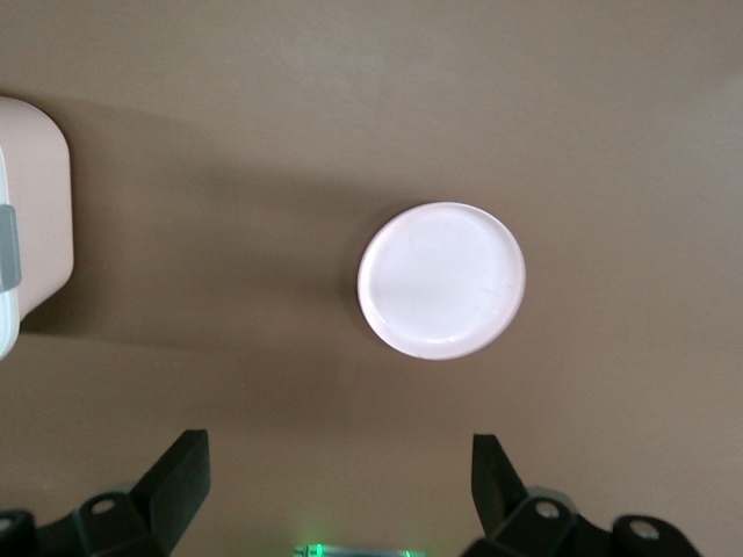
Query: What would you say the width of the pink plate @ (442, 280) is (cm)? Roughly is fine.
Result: Width-wise, the pink plate @ (442, 280) comes in at 19cm.
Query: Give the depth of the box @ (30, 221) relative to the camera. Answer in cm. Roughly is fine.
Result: From where the picture was taken, the box @ (30, 221) is about 38cm away.
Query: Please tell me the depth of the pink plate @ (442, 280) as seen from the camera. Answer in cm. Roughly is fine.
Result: From the viewpoint of this photo, the pink plate @ (442, 280) is 52cm away.
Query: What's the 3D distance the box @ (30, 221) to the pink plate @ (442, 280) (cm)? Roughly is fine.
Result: Measured point to point, the box @ (30, 221) and the pink plate @ (442, 280) are 40cm apart.
